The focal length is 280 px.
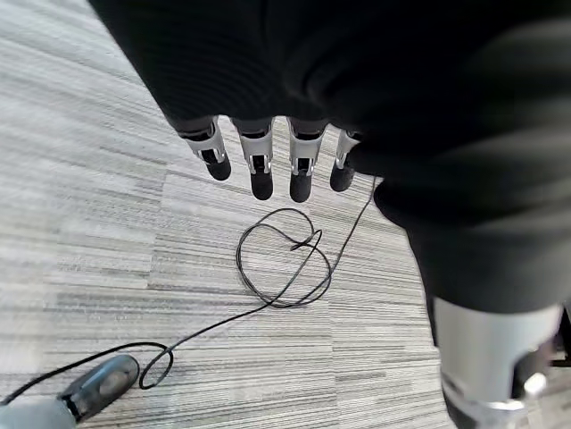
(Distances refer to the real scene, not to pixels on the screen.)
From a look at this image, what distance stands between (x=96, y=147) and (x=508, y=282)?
79.1cm

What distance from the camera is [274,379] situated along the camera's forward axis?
62.4cm

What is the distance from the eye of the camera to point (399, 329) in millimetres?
859

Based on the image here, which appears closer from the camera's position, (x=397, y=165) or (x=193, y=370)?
(x=397, y=165)

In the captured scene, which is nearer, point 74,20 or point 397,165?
point 397,165

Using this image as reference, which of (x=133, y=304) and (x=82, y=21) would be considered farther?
(x=82, y=21)

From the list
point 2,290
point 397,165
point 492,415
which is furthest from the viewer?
point 2,290

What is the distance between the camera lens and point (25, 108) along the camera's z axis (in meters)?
0.605

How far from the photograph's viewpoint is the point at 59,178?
586 millimetres

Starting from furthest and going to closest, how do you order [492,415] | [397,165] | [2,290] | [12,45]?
[12,45], [2,290], [492,415], [397,165]

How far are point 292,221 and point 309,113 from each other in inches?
28.03

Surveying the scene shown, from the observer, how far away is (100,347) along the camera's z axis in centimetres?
51.8

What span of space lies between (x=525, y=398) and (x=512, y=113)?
3.26 inches

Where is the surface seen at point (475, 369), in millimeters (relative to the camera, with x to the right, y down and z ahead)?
(53, 39, 80)

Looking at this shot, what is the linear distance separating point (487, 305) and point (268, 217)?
71.1 cm

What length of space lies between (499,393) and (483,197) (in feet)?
0.212

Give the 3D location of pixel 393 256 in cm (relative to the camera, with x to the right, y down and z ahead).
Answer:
(34.9, 8.1, 96.0)

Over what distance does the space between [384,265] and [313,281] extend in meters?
0.298

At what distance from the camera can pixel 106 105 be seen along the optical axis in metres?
0.687

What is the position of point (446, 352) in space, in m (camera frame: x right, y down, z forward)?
(0.048, 0.037, 0.086)

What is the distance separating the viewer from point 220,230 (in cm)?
69.8

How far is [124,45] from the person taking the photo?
0.065 meters

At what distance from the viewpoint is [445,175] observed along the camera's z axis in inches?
2.11
